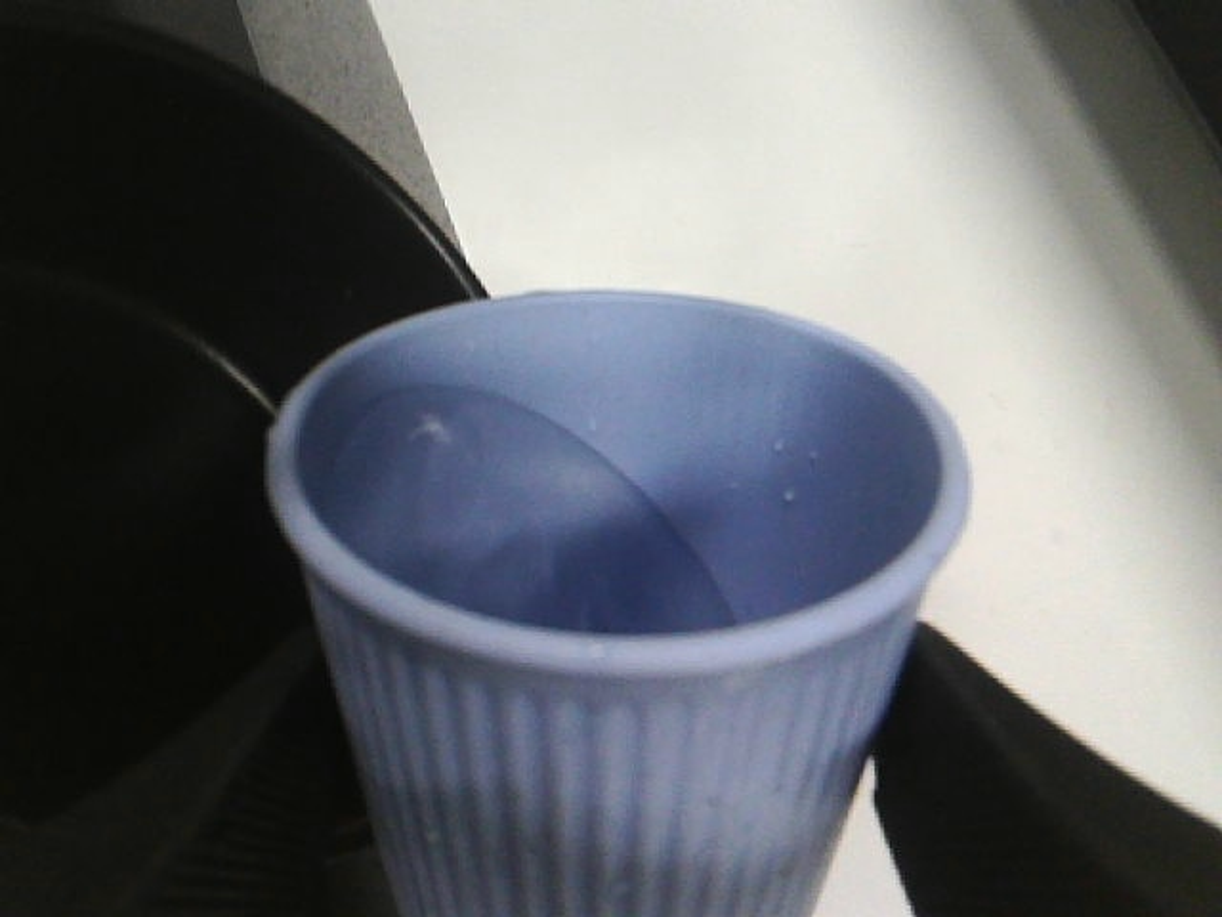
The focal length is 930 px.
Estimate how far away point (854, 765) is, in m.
0.112
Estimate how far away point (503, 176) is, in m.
0.493
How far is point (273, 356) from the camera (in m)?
0.274
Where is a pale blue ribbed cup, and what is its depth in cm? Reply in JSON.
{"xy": [617, 600], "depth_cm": 16.4}
